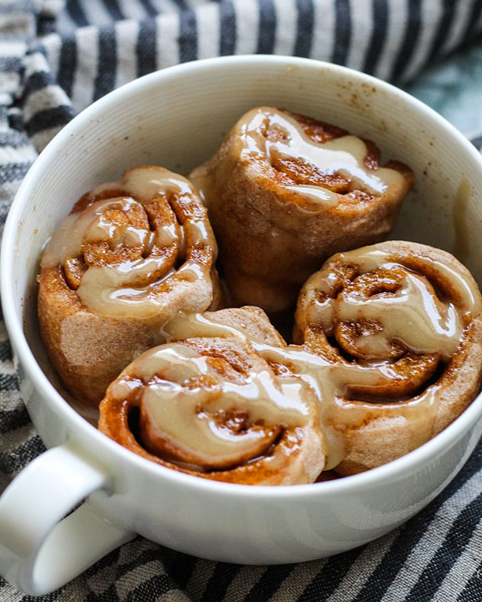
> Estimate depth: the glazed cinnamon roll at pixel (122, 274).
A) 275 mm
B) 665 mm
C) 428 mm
A) 275 mm
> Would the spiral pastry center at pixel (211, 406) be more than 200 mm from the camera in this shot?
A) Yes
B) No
A) Yes
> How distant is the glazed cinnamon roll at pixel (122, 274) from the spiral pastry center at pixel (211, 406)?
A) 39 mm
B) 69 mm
A) 39 mm
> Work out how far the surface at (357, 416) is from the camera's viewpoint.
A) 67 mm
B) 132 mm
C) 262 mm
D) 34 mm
C) 262 mm
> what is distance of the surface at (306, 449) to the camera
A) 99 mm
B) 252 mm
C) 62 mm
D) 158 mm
B) 252 mm
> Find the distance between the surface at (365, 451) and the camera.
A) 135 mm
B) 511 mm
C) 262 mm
C) 262 mm
